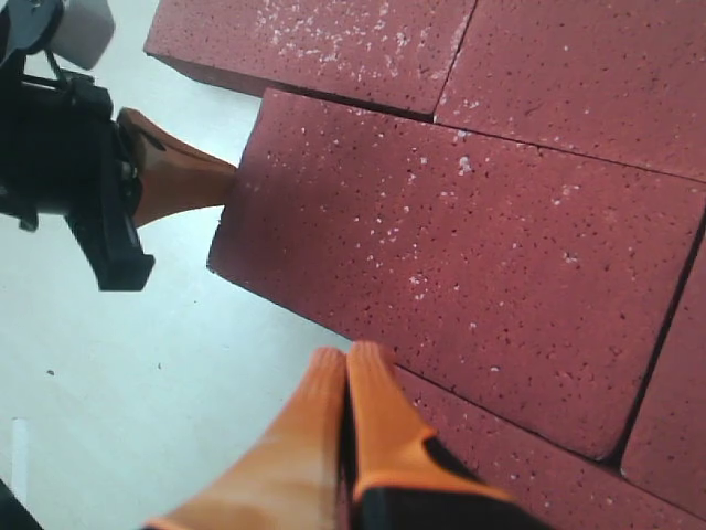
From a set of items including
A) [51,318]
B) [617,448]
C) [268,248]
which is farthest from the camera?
[51,318]

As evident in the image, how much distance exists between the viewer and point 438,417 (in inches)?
9.69

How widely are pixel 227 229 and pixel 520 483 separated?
0.673 feet

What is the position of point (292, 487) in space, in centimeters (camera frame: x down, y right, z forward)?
(3.0, -0.7, 6.7)

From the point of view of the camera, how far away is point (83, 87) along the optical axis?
0.25 metres

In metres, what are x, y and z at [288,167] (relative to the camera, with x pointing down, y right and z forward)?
(-0.043, -0.036, 0.312)

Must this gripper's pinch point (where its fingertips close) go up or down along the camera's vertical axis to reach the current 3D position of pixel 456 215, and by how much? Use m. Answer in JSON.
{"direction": "up", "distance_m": 0.045}

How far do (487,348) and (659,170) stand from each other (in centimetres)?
10.2

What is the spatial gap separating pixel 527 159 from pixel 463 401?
0.370 feet

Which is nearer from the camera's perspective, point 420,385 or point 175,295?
point 420,385

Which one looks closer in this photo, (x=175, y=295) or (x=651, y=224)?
(x=651, y=224)

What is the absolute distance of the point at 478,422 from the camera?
238 mm

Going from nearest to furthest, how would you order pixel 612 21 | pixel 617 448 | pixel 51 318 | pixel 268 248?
pixel 617 448, pixel 612 21, pixel 268 248, pixel 51 318

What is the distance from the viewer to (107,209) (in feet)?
0.81

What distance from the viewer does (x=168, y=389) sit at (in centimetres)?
39.3

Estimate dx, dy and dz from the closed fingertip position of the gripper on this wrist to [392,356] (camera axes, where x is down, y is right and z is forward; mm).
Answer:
(23, 20, 143)

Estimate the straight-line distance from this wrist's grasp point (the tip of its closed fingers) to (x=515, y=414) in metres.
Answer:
0.14

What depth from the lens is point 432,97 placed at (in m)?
0.28

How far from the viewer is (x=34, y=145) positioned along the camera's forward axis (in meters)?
0.24

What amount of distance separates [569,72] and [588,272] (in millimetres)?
91

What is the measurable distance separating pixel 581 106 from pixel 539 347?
10.7 centimetres

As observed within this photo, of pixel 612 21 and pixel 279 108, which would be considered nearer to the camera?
pixel 612 21

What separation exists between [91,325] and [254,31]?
269 millimetres

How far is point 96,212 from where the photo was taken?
250 mm

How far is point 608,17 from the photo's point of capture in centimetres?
24.3

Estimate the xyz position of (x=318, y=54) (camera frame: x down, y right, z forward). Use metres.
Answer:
(-0.109, -0.019, 0.317)

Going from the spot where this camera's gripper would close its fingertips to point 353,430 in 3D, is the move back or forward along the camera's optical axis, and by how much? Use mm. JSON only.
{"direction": "back", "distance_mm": 28}
